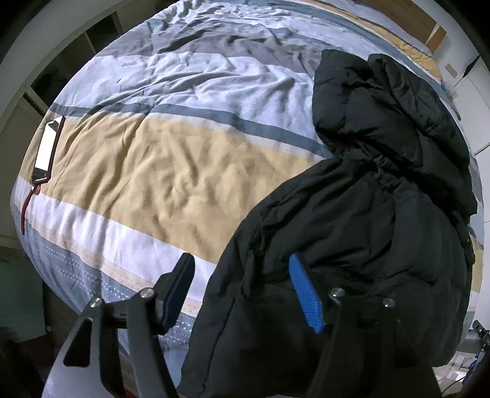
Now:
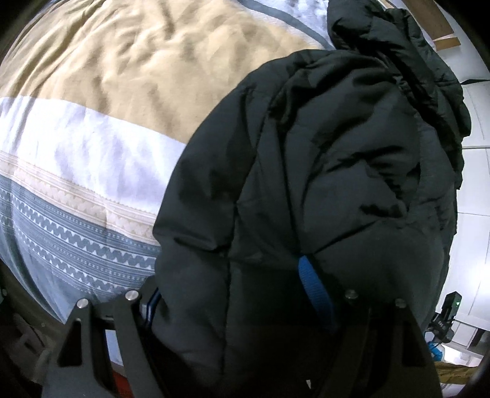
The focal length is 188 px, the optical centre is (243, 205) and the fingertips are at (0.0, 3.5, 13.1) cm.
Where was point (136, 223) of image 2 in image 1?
[192, 307]
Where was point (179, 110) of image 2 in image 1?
[212, 244]
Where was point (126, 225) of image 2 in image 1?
[187, 310]
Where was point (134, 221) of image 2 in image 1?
[192, 306]
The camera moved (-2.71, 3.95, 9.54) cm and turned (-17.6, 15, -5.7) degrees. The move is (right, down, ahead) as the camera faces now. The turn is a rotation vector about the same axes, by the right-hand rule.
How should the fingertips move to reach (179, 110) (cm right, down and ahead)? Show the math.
Same point in image 1: (212, 244)
Lens distortion: too large to triangulate
Depth ≈ 27.2 cm
Right of the camera ≈ -10.7 cm
Down from the camera ≈ -15.9 cm
Offset = (right, down, depth) − fingertips = (-10.7, -15.9, 27.2) − (0.0, 3.5, 13.1) = (-10.7, -19.4, 14.1) cm
Between the fingers? no
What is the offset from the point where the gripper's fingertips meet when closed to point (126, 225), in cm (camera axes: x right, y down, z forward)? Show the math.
Same point in image 1: (187, 310)
Lens distortion: too large to triangulate
Depth ≈ 24.4 cm
Right of the camera ≈ -17.8 cm
Down from the camera ≈ 3.0 cm
Offset = (right, down, depth) − fingertips = (-17.8, 3.0, 24.4) − (0.0, 3.5, 13.1) = (-17.8, -0.5, 11.3) cm
Between the fingers? no
